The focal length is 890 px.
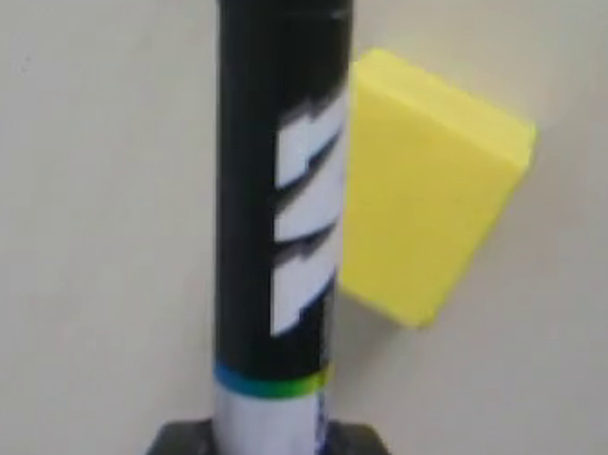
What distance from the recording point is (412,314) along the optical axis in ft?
0.875

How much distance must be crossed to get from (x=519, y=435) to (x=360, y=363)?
6.4 cm

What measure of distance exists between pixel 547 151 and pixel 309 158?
0.226m

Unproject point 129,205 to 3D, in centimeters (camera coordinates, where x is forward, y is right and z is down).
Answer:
(35.6, -7.0, -0.9)

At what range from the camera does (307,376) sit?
3.94 inches

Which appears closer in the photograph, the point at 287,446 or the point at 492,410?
the point at 287,446

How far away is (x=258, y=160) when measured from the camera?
3.62 inches

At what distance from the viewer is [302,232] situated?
0.309 feet

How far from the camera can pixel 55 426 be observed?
401mm

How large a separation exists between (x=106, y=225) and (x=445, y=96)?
15.3 centimetres

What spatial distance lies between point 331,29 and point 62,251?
303mm

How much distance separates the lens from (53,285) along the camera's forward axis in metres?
0.378

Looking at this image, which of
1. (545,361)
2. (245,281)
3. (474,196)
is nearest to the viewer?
(245,281)

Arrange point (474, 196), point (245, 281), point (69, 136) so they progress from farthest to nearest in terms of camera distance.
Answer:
1. point (69, 136)
2. point (474, 196)
3. point (245, 281)

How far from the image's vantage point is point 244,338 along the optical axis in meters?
0.098

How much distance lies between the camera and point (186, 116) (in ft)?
1.108

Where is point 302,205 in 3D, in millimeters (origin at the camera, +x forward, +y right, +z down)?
(93, 0, -2)

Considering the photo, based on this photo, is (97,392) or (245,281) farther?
(97,392)

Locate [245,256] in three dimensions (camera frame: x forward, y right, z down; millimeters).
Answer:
(96, -6, 3)

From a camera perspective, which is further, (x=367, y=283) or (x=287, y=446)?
(x=367, y=283)

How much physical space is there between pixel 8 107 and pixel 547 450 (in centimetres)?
24.8

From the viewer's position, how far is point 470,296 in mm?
324

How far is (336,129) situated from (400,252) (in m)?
0.173
